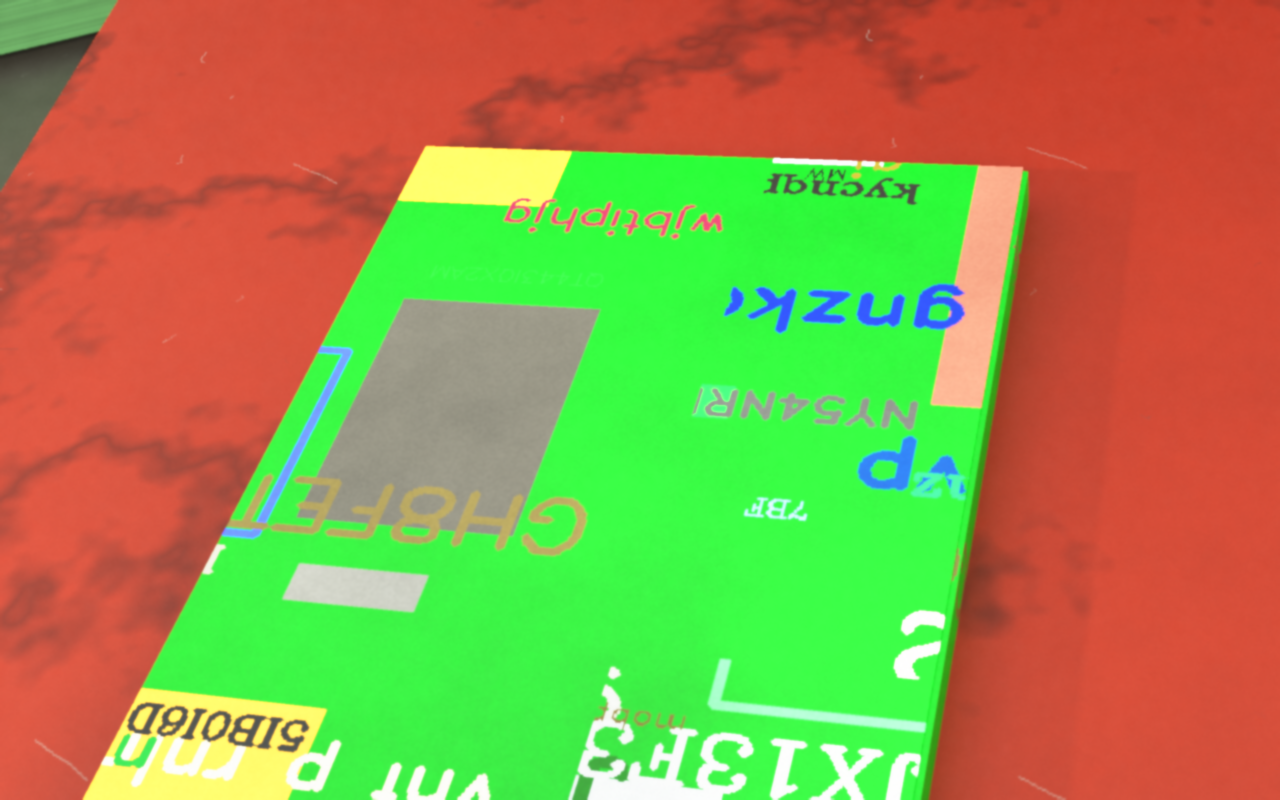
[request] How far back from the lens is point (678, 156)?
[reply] approx. 16.9 inches
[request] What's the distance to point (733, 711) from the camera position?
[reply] approx. 12.5 inches
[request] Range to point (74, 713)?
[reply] approx. 13.7 inches
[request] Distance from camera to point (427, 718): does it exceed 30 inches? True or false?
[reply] false
